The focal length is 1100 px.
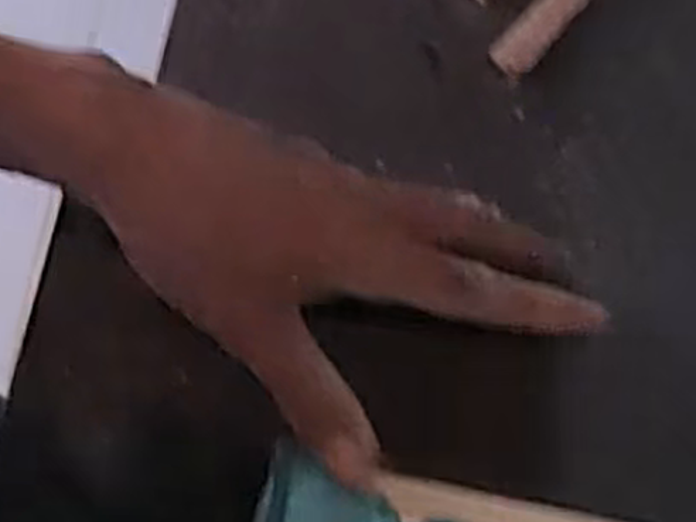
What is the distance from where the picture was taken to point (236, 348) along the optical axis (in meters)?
0.372

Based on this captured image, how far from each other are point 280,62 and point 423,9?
0.255 feet

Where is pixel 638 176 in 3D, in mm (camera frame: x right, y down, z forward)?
(135, -40, 532)

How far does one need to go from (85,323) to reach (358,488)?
11.0 cm

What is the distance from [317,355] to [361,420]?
2.8cm

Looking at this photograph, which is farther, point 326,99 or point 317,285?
point 326,99

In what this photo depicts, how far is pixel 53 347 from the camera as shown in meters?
0.387

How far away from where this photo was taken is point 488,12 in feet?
1.816

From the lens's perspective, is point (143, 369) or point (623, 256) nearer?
point (143, 369)

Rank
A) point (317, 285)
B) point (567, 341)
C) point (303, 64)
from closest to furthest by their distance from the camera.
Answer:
point (317, 285) → point (567, 341) → point (303, 64)

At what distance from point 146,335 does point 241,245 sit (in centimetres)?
5.8

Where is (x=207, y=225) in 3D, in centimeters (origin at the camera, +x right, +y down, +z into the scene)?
(-4.5, -1.1, 35.1)

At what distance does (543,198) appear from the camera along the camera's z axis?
53.0cm

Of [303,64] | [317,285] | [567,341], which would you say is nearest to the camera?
[317,285]

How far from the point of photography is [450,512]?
0.386 metres

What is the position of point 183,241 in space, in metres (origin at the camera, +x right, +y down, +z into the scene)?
(-0.053, -0.006, 0.354)

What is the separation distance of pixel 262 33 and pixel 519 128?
135mm

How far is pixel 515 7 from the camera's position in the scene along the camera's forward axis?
553 millimetres

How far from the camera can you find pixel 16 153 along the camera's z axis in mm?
341

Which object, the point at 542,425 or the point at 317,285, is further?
the point at 542,425

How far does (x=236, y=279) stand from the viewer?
1.184 feet

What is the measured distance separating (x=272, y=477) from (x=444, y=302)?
0.084 metres

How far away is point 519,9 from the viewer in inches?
21.80
